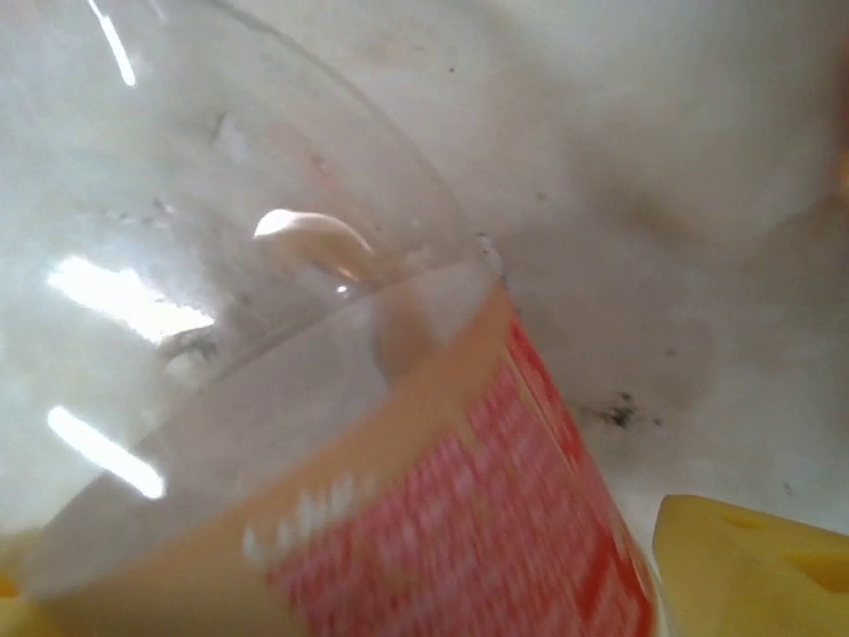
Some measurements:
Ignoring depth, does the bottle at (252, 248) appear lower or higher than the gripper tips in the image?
In the image, the bottle at (252, 248) appears higher than the gripper tips.
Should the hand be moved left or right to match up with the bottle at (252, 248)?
To line up with the bottle at (252, 248), the gripper must shift left.
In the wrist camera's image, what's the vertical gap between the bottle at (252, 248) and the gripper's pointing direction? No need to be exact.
The tool-frame vertical offset from the gripper line to the bottle at (252, 248) comes out to 2 inches up.
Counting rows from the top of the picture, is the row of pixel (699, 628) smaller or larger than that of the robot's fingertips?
The row number is larger for pixel (699, 628).
